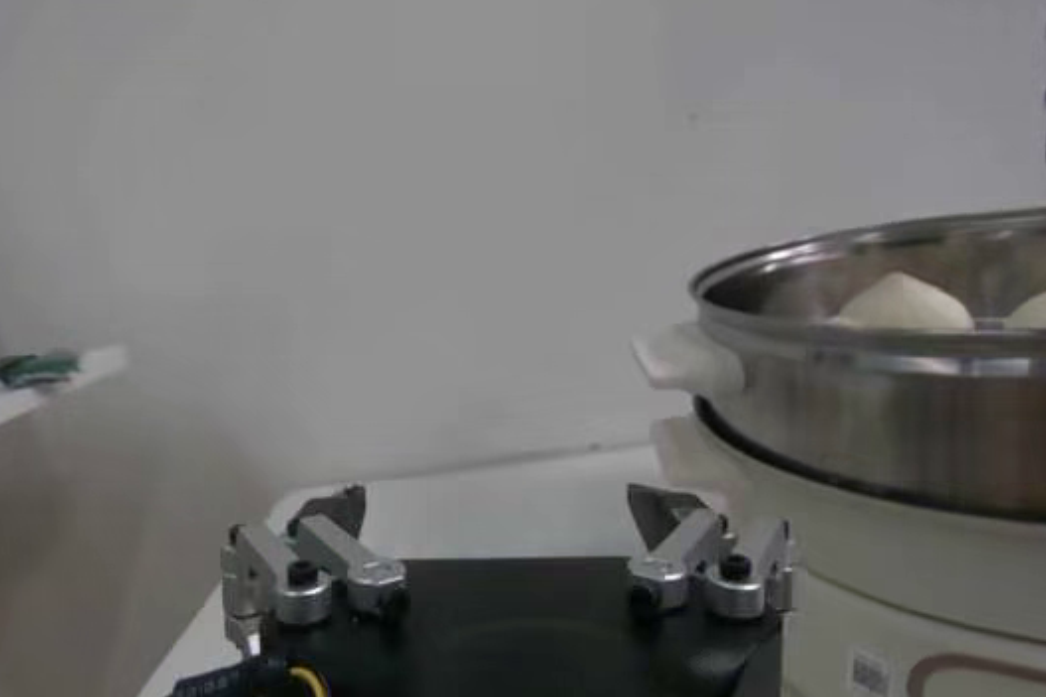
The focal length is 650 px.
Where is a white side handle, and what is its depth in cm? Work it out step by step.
Pixel: (689, 364)
Endpoints: (640, 361), (741, 361)
Size in pixels = 741 − 640 = 101 px
Actual size ≈ 5.2 cm
Distance = focal length × actual size ÷ size in pixels = 650 × 5.2 ÷ 101 = 33.5 cm
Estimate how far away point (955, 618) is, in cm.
26.2
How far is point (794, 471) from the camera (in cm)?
29.5
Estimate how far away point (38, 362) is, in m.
0.551
